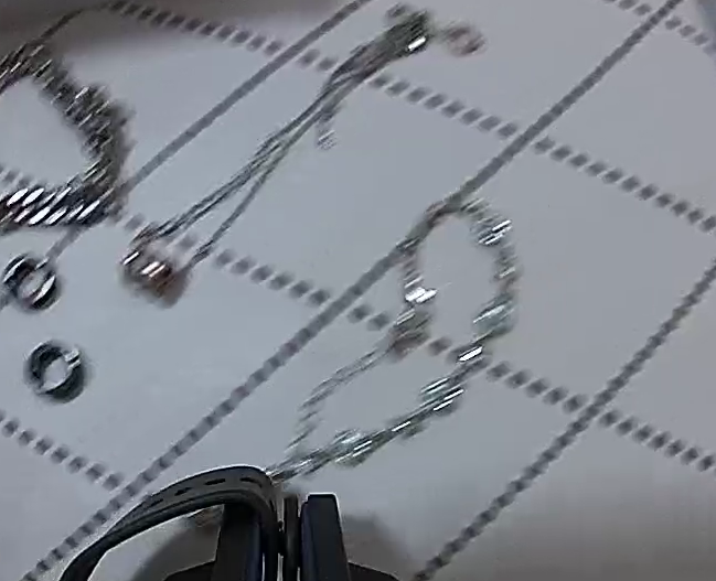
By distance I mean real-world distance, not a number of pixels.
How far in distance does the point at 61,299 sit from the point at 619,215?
0.489 feet

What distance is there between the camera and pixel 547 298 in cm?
16.8

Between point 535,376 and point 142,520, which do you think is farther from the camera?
point 535,376

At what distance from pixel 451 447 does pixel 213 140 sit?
0.100m

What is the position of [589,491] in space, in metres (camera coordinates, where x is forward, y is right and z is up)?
(0.157, 0.058, -0.048)

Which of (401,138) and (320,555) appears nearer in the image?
(320,555)

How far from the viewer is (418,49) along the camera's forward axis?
0.184 meters

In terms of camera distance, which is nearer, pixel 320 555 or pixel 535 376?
pixel 320 555

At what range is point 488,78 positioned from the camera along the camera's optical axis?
0.182 m

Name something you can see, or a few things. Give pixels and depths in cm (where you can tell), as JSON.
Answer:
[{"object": "heavy silver chain bracelet", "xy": [23, 149]}, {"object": "silver link bracelet", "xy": [417, 343]}, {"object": "black watch strap", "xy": [212, 491], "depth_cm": 12.8}]

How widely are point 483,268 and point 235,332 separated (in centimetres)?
6.4

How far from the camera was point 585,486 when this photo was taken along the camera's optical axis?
0.157 metres

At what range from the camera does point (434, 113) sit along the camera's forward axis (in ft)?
0.587

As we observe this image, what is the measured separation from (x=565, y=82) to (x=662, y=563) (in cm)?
13.3

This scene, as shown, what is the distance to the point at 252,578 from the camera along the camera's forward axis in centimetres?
9.2

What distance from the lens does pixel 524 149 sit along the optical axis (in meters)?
0.177

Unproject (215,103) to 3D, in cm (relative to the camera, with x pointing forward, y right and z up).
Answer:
(17.8, -3.8, 5.2)

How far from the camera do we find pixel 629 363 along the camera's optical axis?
165mm
